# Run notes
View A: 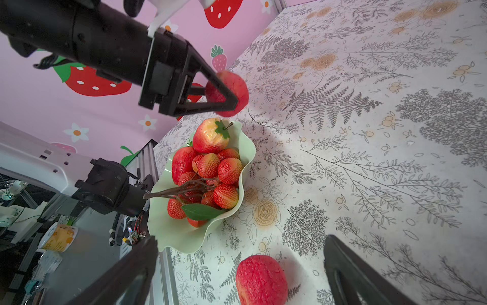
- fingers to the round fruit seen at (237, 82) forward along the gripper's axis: 17 cm.
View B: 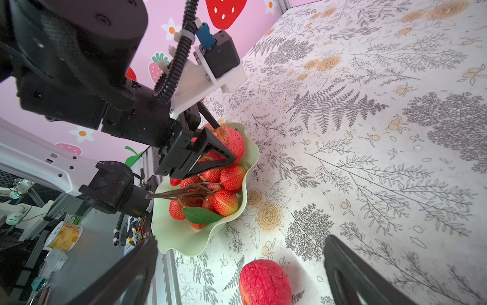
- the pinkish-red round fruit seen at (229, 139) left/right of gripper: Left.
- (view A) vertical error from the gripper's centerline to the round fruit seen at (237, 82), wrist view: Up: 6 cm.
